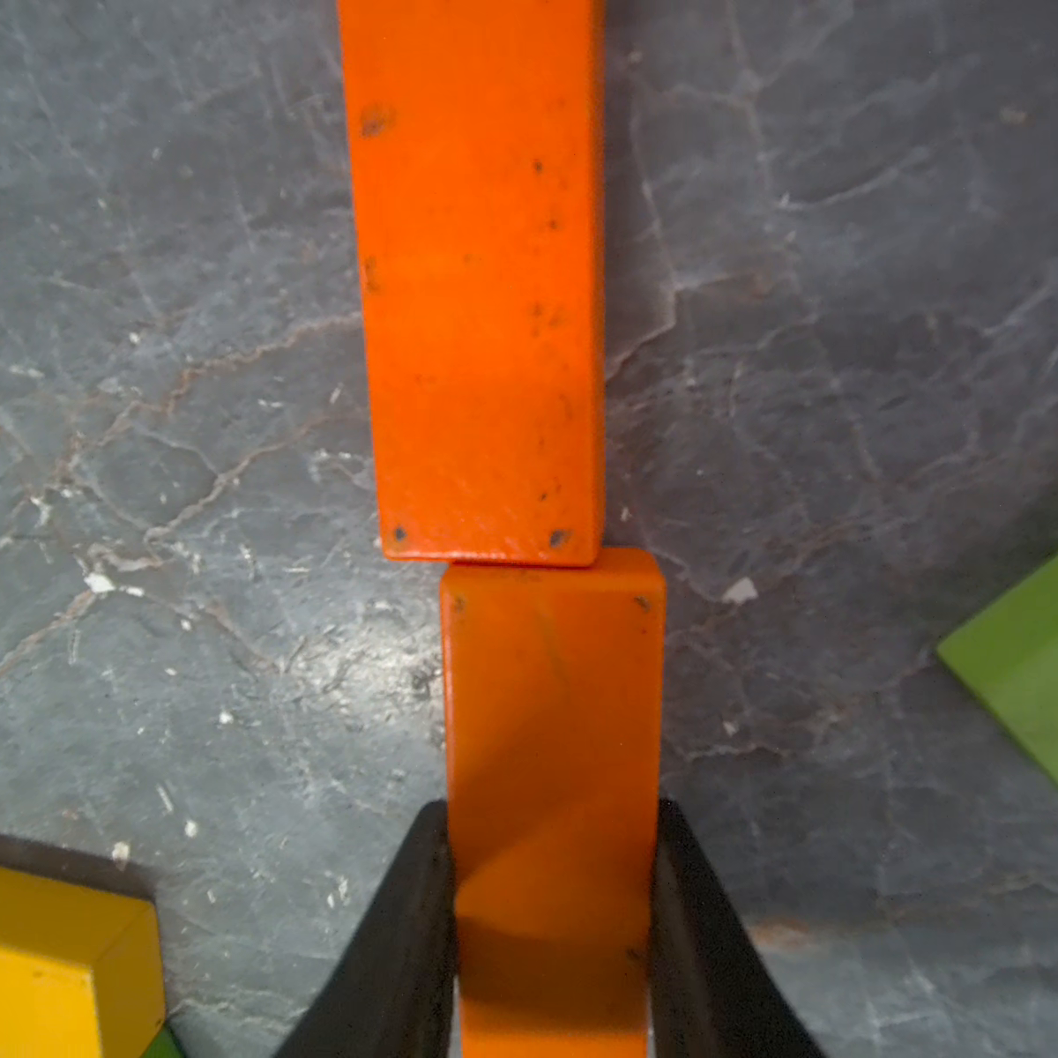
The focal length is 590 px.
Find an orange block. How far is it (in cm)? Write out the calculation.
Pixel: (555, 696)
Edge pixels: (448, 803), (656, 803)
Apparent span = 656 - 448 = 208 px
Physical span: about 2.8 cm
Depth = focal length * physical span / apparent span = 590 * 2.8 / 208 = 7.9 cm
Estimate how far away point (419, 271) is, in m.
0.071
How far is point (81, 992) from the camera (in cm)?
10.9
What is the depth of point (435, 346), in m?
0.073
